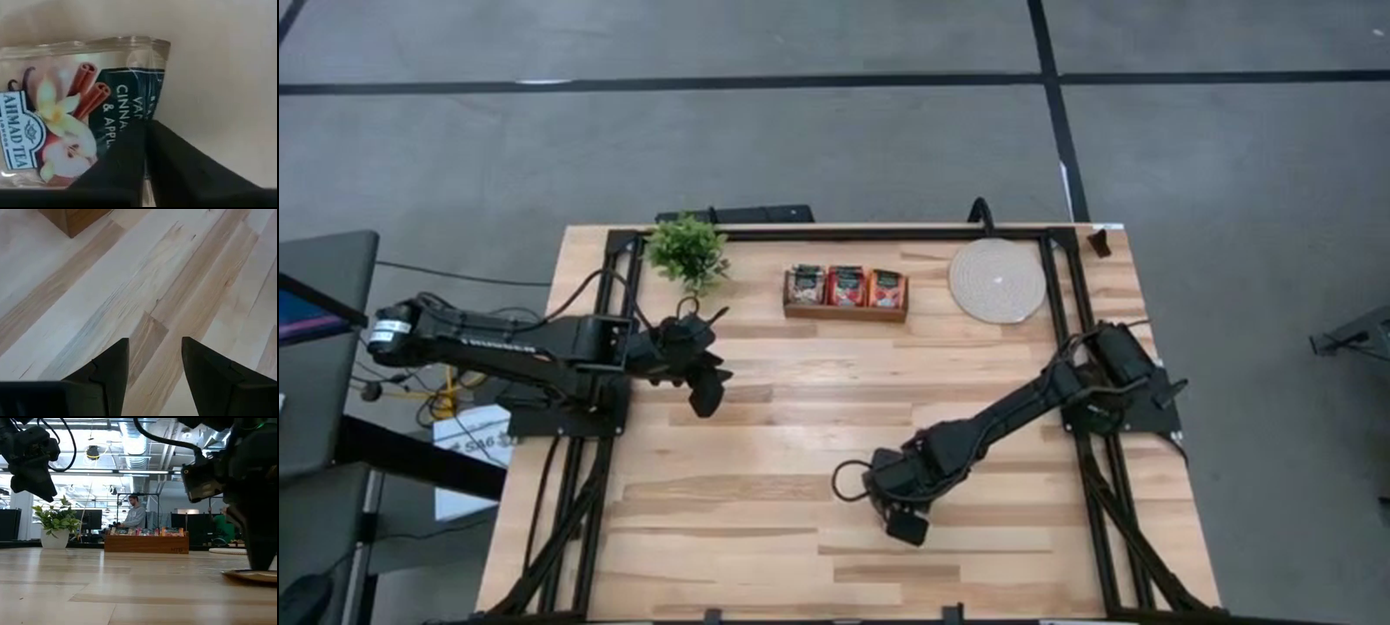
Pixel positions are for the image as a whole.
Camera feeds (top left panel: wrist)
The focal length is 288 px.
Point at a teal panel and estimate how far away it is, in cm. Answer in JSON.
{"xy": [134, 100], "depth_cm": 9.5}
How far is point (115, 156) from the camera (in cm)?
7.4
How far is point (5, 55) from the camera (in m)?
0.095
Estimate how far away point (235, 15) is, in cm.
8.9
